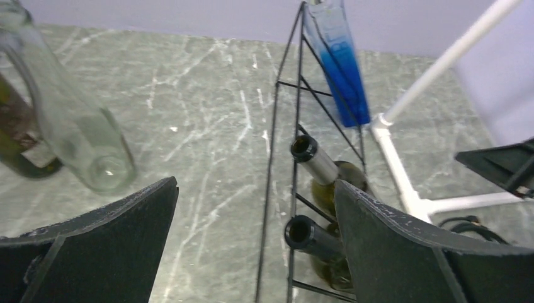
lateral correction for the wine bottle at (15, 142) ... Left.
